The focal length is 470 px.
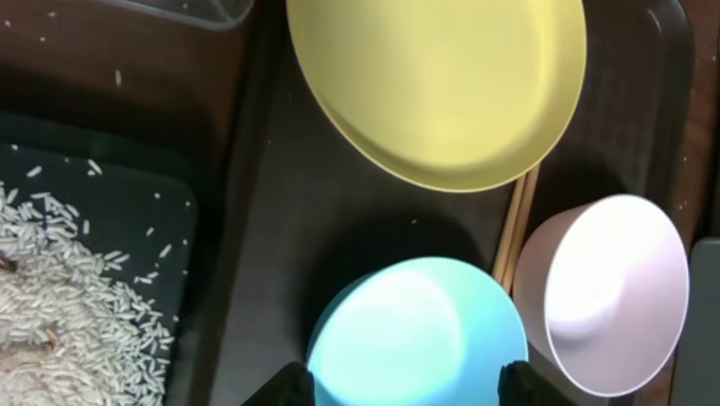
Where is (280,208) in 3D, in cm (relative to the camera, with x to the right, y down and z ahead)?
(-4.0, 0.3, 24.4)

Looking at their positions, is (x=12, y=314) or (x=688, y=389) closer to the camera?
(x=12, y=314)

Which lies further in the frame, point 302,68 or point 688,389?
point 688,389

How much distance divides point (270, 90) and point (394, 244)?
0.105 meters

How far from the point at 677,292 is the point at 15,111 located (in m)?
0.364

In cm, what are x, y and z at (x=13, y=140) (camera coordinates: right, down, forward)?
(-14.3, -2.5, 20.7)

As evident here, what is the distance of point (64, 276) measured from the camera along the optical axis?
209 millimetres

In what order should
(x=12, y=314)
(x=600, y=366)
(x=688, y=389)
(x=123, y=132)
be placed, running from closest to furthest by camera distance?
(x=12, y=314) → (x=123, y=132) → (x=600, y=366) → (x=688, y=389)

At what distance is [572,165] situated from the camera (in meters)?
0.307

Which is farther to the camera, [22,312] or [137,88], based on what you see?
[137,88]

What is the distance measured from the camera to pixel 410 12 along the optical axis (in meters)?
0.263

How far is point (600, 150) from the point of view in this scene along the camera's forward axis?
1.035 ft

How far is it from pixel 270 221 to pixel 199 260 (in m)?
0.038

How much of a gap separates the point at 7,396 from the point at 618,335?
0.328 metres

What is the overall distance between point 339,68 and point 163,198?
107 millimetres

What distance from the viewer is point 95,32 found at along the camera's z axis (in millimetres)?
218

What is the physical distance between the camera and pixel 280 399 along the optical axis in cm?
7.5

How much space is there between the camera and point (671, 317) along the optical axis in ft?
0.909

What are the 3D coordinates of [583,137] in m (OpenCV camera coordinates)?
(0.154, -0.045, 0.310)

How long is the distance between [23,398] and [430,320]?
19.1 cm

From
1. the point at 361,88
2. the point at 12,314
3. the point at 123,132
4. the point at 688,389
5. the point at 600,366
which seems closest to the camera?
the point at 12,314

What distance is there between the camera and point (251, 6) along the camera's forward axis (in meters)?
0.232

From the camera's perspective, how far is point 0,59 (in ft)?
0.680
